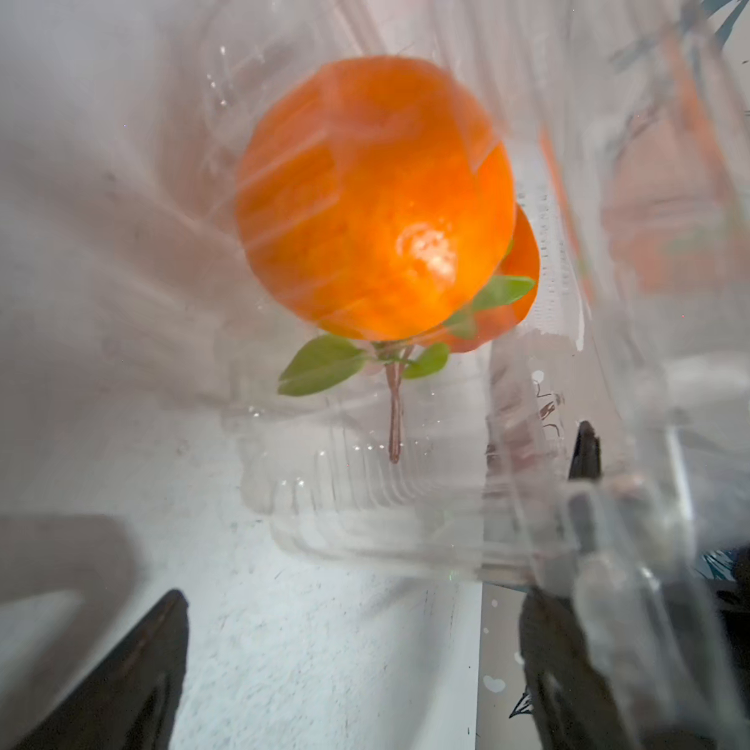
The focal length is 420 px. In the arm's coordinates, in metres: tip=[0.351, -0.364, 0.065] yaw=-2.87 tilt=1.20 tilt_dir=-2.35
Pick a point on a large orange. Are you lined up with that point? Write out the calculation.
Large orange: pixel (377, 204)
Going straight down, the gripper lands at: (191, 564)
Gap right in the image ≈ -0.009 m, after correcting for the viewing angle (in raw pixels, the point is right of the landing spot)
Gap up in the image ≈ 0.081 m
Image right, in the arm's axes = (cos(yaw), sin(yaw)) = (cos(-2.87), sin(-2.87)) = (-0.963, -0.268)
Image up, in the arm's axes = (-sin(yaw), cos(yaw)) = (0.268, -0.963)
Move = gap right × image right + gap up × image up = -0.009 × (-0.963, -0.268) + 0.081 × (0.268, -0.963) = (0.030, -0.076) m
Target = tip + move = (0.351, -0.364) + (0.030, -0.076) = (0.381, -0.440) m
Length of the move = √(0.030² + (-0.076)²) = 0.082 m
Lined up (within 0.02 m)? 0.082 ≥ 0.02, so no
